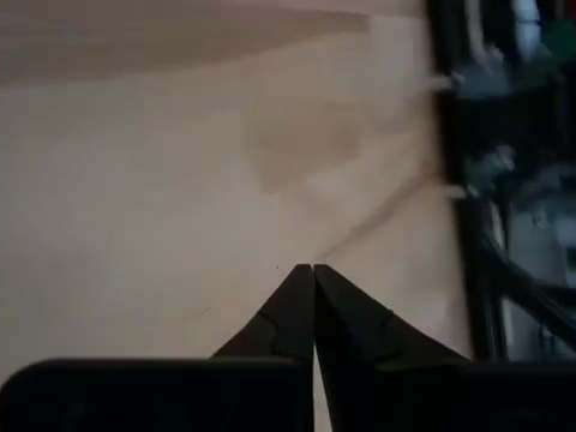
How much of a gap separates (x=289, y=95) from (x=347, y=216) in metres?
0.090

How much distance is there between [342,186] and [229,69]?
109 millimetres

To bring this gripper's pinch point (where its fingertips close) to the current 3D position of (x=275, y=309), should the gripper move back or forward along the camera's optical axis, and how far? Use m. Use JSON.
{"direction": "back", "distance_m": 0.034}

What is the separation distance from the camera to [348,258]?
0.262 meters

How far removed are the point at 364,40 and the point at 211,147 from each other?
16.8cm

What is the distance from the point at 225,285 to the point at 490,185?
1.040 ft

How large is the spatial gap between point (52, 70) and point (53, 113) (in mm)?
14

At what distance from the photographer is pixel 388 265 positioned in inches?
12.01

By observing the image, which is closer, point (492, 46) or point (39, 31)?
point (39, 31)

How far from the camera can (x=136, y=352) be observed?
0.146m

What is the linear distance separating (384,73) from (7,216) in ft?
0.893

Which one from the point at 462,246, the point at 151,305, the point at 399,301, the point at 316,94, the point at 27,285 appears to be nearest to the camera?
the point at 27,285

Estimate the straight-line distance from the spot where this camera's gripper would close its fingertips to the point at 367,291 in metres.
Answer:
0.181

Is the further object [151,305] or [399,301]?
[399,301]

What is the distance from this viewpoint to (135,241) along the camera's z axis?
5.78 inches

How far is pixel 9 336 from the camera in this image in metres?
0.115

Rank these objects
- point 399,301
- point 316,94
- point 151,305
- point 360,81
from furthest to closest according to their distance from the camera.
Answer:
point 399,301 → point 360,81 → point 316,94 → point 151,305

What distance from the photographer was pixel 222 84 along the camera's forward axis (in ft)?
0.592

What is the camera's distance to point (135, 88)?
147 millimetres

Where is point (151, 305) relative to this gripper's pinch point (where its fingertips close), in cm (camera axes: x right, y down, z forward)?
(-6.2, 1.5, 4.2)

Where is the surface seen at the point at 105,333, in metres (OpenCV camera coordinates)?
(-0.066, 0.042, 0.137)

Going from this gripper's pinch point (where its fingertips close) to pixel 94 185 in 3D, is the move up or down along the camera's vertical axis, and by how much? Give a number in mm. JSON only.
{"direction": "up", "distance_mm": 31}

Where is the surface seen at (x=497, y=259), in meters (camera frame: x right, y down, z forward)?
(0.224, 0.047, 0.417)

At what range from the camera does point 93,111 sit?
0.444 ft

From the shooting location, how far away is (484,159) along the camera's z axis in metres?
0.378

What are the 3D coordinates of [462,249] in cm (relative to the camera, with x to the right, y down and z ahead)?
(19.5, 3.7, 43.5)

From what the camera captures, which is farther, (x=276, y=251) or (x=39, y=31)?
(x=276, y=251)
